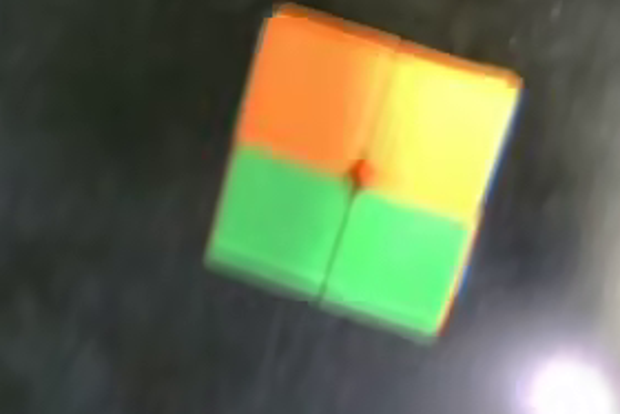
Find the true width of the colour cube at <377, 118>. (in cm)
5.2
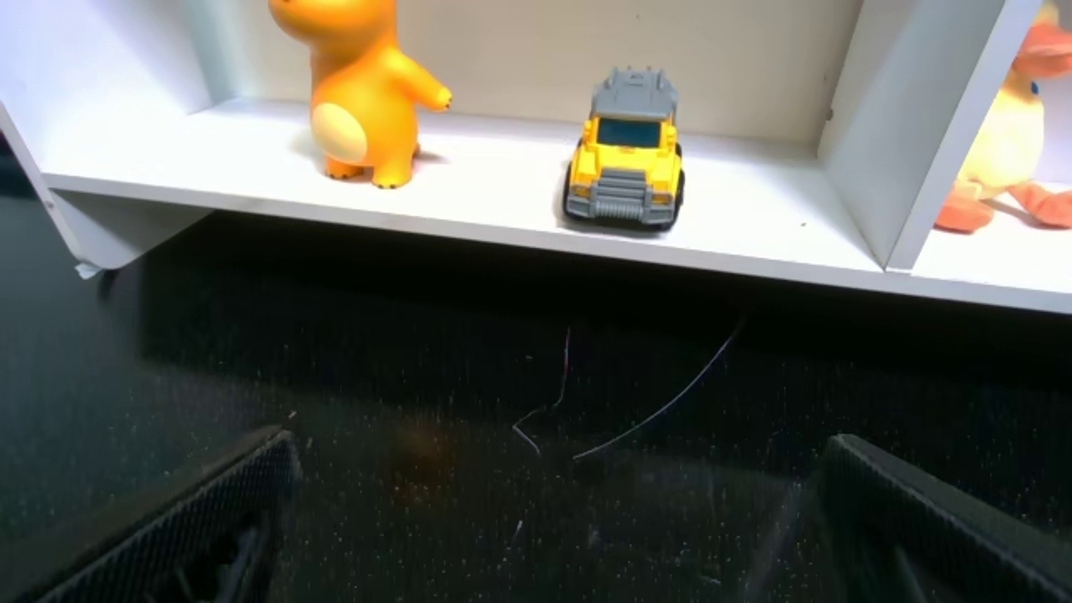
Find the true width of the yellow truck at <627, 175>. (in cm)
5.1
